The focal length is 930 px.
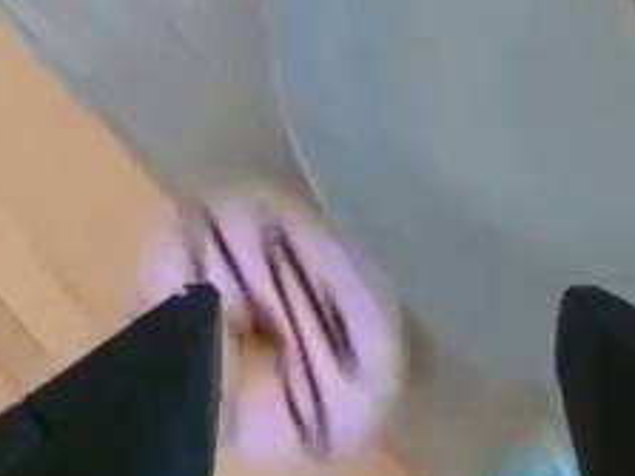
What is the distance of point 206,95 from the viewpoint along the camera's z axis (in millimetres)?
277

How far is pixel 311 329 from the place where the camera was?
0.245 m

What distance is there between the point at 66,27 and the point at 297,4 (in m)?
0.086

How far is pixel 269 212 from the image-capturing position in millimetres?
255

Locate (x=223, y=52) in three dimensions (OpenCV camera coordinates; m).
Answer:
(-0.028, -0.055, 0.272)

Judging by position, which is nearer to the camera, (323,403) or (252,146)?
(323,403)

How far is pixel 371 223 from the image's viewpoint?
24.6 cm

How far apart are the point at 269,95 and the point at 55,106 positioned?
76 mm

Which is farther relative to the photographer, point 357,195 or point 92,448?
point 357,195

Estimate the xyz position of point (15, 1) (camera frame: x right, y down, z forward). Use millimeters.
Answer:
(-97, -76, 294)

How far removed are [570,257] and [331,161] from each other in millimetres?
68

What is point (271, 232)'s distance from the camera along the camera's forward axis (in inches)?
9.88

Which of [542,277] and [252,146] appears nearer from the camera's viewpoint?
[542,277]

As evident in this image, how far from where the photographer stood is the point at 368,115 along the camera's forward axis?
9.82 inches

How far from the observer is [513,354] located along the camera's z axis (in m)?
0.242

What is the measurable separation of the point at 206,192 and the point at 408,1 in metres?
0.088

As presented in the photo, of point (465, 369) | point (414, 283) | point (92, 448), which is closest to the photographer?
point (92, 448)

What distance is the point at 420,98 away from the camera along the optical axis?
24.6cm

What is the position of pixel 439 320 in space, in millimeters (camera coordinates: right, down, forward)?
(32, 21, 243)

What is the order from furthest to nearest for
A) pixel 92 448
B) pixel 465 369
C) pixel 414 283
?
pixel 465 369
pixel 414 283
pixel 92 448

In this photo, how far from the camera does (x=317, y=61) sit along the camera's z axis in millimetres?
248

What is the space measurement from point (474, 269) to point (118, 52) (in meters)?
0.129

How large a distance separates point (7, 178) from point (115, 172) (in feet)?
0.143
